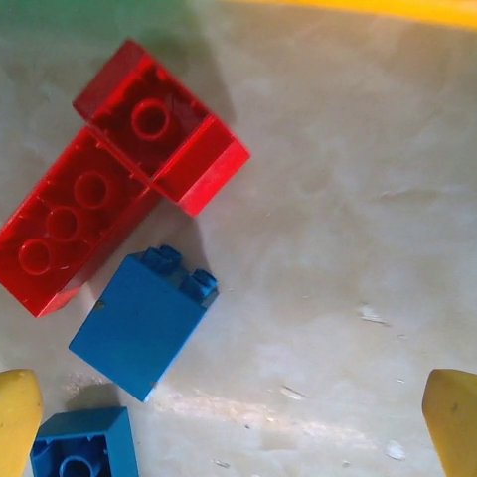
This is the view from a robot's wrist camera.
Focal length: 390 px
Please tell me how long the red lego at (158,129) is.
Roughly 59 mm.

Give an estimate of the distance between the red lego at (158,129) and the blue lego at (152,305).
Roughly 61 mm.

How far off is the blue lego at (152,305) from whoever took this picture?
Roughly 125 mm.

Looking at this photo, what's the depth of the red lego at (158,129)?
Roughly 136 mm.

How much jaw opening does the red lego at (158,129) require?
Roughly 33 mm.

